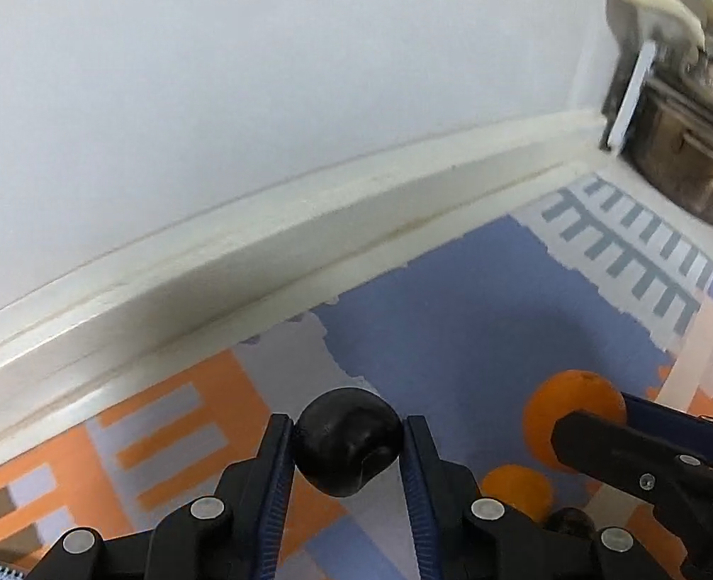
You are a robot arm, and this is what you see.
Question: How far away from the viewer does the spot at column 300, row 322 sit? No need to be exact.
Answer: ~24 centimetres.

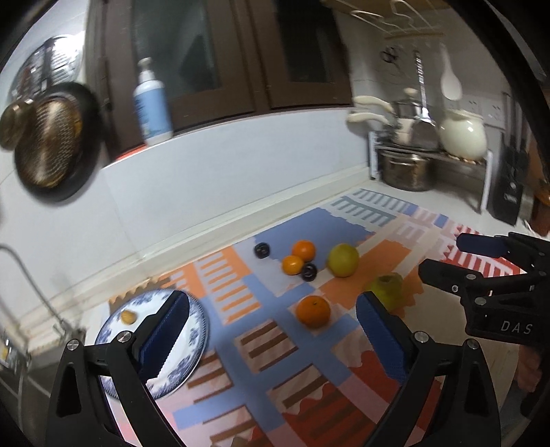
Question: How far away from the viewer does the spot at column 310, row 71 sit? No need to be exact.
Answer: ~49 centimetres.

